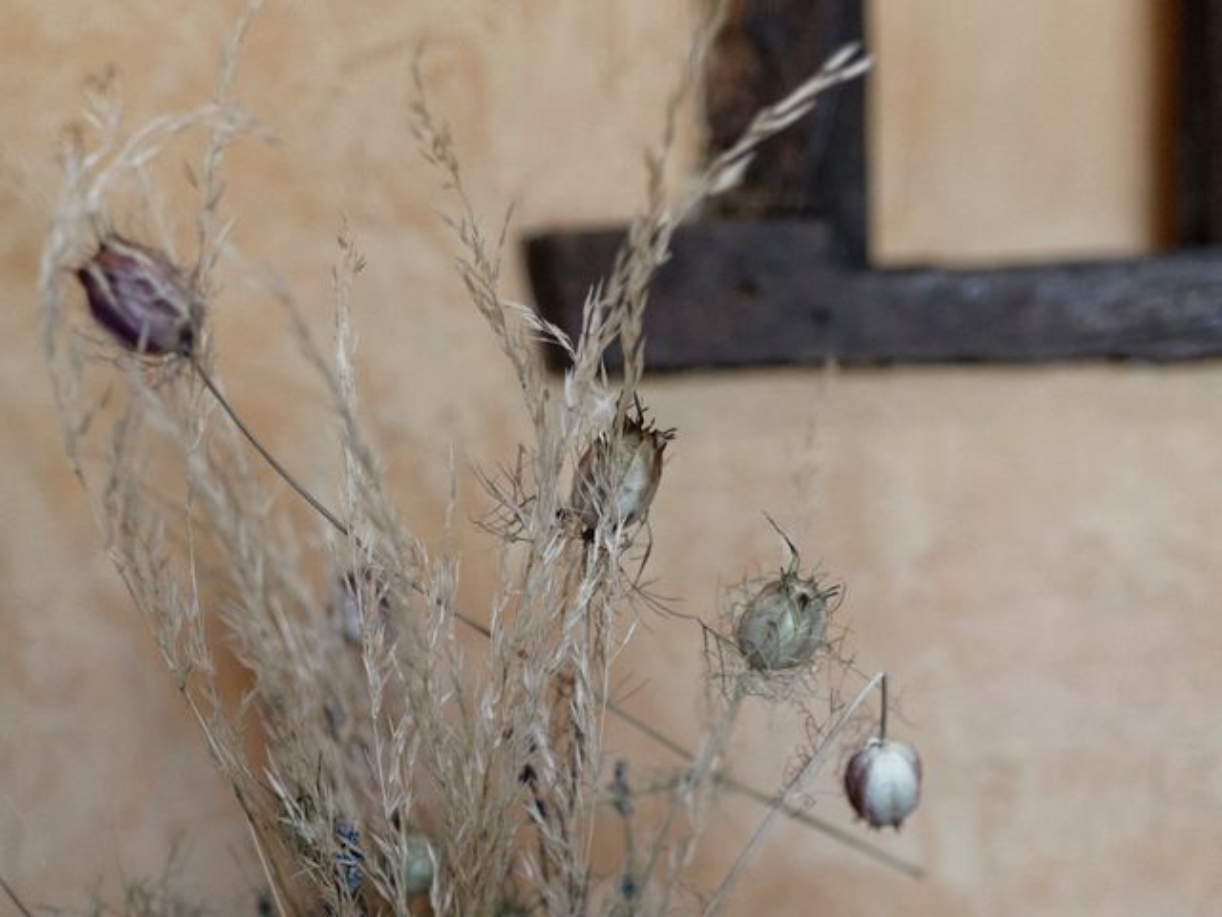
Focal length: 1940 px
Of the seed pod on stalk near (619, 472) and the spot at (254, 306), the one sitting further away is the spot at (254, 306).
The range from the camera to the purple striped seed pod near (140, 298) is 38.1 cm.
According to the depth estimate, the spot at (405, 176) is 57.8 cm from the camera.
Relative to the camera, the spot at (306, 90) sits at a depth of 57.1 cm.
